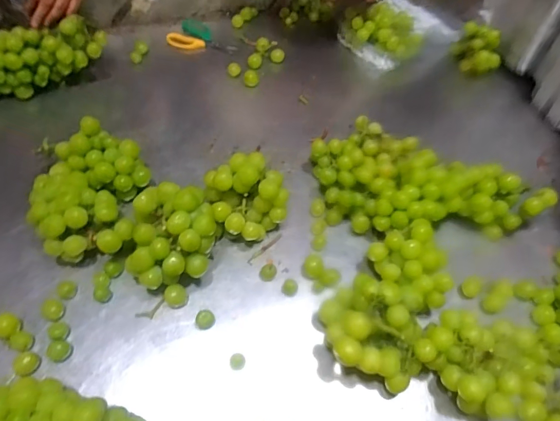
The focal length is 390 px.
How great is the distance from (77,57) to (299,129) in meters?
0.409

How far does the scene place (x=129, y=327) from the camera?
504 mm

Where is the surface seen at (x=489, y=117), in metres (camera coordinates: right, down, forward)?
(0.465, -0.206, 0.873)

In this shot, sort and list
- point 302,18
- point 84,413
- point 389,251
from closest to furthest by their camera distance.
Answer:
1. point 84,413
2. point 389,251
3. point 302,18

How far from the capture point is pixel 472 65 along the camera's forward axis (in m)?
0.867

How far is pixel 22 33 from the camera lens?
2.207 feet

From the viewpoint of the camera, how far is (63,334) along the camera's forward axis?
1.571 feet

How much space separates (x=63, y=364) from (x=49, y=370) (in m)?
0.017

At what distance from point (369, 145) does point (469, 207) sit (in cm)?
18.2

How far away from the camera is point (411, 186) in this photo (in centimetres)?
56.6

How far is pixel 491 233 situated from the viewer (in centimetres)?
59.8

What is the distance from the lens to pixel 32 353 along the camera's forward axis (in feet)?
1.519

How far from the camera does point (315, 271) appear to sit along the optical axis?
1.818 feet

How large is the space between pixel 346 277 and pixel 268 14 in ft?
2.174

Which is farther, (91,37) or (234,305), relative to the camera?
(91,37)

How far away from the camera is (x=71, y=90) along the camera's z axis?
0.754 m

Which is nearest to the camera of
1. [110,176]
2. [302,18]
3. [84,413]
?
[84,413]

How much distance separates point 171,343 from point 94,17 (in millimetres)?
680

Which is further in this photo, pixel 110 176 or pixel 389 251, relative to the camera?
pixel 110 176

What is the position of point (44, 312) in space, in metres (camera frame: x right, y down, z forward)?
(-0.292, 0.126, 0.489)

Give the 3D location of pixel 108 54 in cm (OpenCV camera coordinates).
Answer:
(-34.6, -31.5, 79.7)

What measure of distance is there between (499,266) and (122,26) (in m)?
0.859

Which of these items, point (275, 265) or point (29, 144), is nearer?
point (275, 265)
